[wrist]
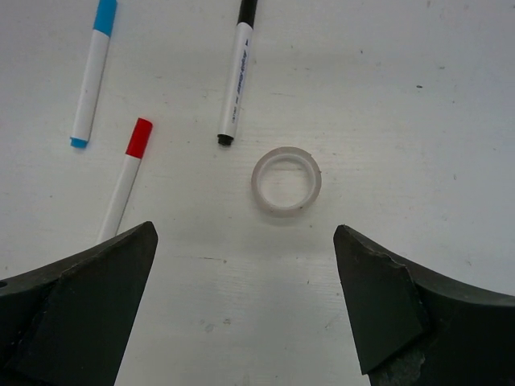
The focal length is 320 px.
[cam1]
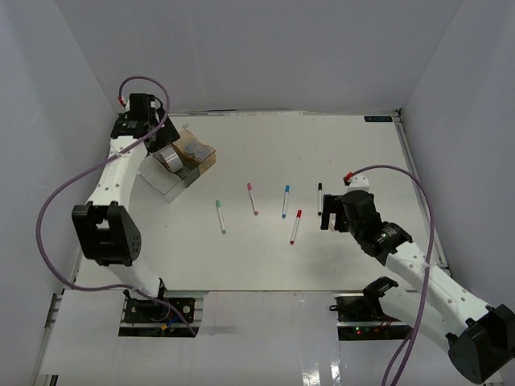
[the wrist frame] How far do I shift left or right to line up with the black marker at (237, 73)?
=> 1.0 cm to the left, more or less.
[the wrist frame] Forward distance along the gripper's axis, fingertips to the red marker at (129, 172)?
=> 8.9 cm from the fingertips.
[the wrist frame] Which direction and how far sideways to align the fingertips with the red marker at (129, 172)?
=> Around 9.5 cm to the left.
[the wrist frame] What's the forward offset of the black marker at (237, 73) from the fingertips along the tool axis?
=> Close to 14.2 cm.
